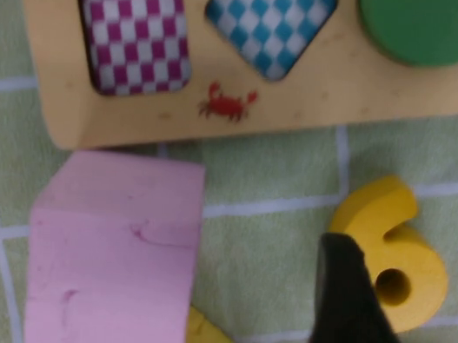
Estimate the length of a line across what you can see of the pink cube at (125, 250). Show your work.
True size ~ 3.3 cm
Edge pixels: (28, 245), (197, 254)
Size in the image = sqrt((197 - 28)**2 + (254 - 245)**2) = 169 px
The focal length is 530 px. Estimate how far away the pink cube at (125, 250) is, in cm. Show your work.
Depth = focal length * true size / size in the image = 530 * 3.3 / 169 = 10.3 cm
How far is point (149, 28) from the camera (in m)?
0.129
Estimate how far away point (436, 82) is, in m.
0.128
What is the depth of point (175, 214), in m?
0.108
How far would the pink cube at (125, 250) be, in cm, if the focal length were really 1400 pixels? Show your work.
Depth = focal length * true size / size in the image = 1400 * 3.3 / 169 = 27.3 cm
